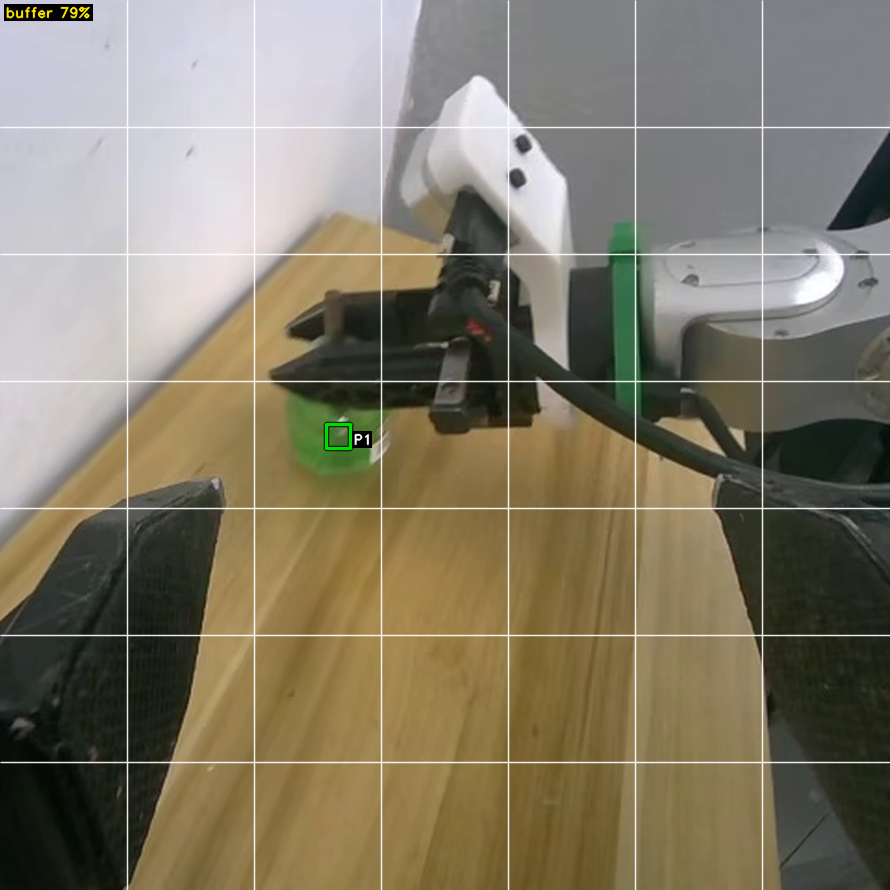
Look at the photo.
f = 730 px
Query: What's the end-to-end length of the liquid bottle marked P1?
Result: About 1.7 inches.
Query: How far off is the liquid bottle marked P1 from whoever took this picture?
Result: The liquid bottle marked P1 sits about 12.3 inches away.
